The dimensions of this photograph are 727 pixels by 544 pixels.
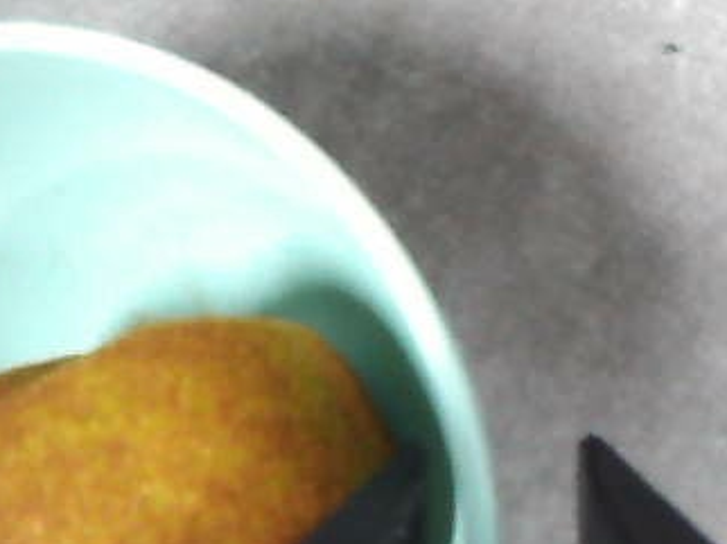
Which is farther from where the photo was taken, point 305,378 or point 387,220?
point 387,220

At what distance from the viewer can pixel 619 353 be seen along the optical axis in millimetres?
150

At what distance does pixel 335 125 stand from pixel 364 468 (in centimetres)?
6.1

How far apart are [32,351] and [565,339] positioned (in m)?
0.079

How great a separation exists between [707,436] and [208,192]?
7.9cm

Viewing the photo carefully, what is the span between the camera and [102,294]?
0.157 meters

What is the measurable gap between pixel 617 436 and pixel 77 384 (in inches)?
2.96

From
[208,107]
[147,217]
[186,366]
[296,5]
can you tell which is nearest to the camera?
[208,107]

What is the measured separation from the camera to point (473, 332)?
157 mm

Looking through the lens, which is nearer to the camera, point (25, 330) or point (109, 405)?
point (109, 405)

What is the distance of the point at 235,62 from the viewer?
17.3cm

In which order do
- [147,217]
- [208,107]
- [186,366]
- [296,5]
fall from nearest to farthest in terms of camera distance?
1. [208,107]
2. [186,366]
3. [147,217]
4. [296,5]

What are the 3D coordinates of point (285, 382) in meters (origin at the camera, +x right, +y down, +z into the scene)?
(-0.009, 0.014, 0.128)

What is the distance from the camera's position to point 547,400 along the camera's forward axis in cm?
15.3

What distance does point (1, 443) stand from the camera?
0.125 m

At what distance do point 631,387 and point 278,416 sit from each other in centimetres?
5.5

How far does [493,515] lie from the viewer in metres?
0.091

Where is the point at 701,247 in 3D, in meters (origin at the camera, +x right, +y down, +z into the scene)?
(0.050, -0.004, 0.147)

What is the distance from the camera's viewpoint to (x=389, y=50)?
16.4cm

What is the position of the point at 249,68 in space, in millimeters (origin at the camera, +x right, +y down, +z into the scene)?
(-19, -34, 172)

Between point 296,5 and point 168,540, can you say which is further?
point 296,5

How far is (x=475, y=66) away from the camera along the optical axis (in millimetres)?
159
